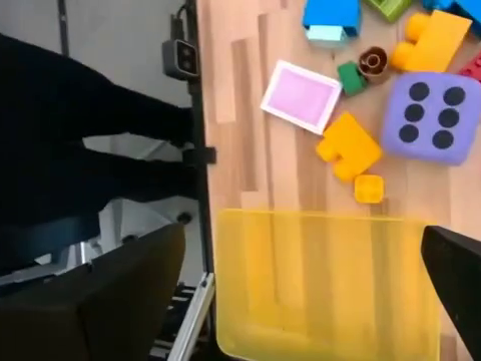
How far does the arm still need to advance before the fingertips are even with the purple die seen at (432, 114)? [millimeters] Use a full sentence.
In the gripper's forward direction, the gap from the tips to the purple die seen at (432, 114) measures 198 millimeters.
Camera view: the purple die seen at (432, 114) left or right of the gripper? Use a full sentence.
With respect to the fingers, the purple die seen at (432, 114) is located on the right.
